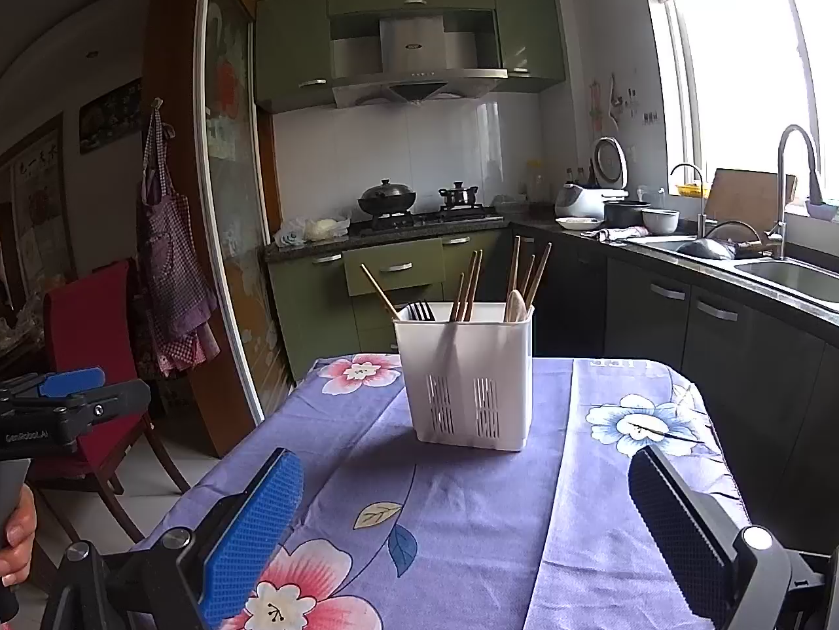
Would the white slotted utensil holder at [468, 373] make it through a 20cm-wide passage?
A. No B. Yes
B
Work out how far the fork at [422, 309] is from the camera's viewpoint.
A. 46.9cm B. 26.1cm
A
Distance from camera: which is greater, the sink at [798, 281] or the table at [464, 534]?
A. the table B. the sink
B
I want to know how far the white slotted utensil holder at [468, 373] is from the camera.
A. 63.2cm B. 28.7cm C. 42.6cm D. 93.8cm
C
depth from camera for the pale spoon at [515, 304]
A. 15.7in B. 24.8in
A
